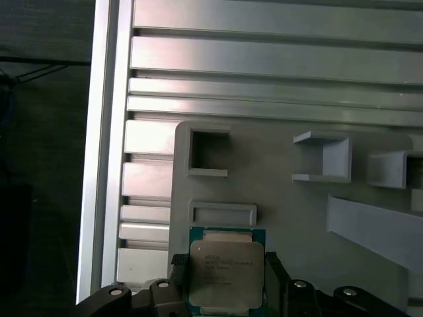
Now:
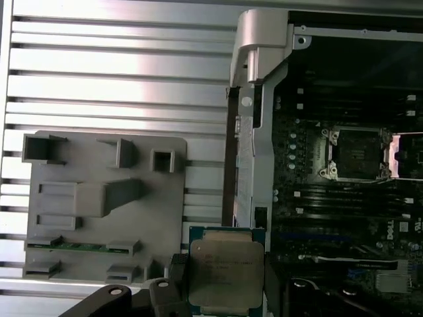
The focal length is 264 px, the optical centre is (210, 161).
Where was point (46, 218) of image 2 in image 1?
hidden
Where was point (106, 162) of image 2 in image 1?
[294, 172]
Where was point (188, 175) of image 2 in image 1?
[416, 191]
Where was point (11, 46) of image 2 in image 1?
out of view
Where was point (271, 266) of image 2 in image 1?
on the gripper
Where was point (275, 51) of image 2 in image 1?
out of view
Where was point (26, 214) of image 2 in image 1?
[162, 253]
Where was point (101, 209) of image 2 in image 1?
out of view
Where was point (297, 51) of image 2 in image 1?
out of view
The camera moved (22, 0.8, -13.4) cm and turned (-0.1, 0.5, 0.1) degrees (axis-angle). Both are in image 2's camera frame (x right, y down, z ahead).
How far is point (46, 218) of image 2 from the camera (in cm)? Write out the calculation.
Same point in image 1: hidden, so can't triangulate
Depth by eye ≈ 35.8 cm
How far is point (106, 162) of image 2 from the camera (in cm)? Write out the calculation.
Same point in image 1: (294, 172)
Lens distortion: small
With the camera's turn undone = (294, 172) rotated by (0.1, -0.5, -0.1) degrees = (291, 171)
Disparity in x = 291 - 106 = 185 px
Pixels from centre = 291 - 210 = 81 px
Depth = (focal length * move right - pixels from centre * move ahead) / disparity = (264 * 22 - 81 * (-13.4)) / 185 = (5808 - (-1085.4)) / 185 = 6893.4 / 185 = 37.3 cm
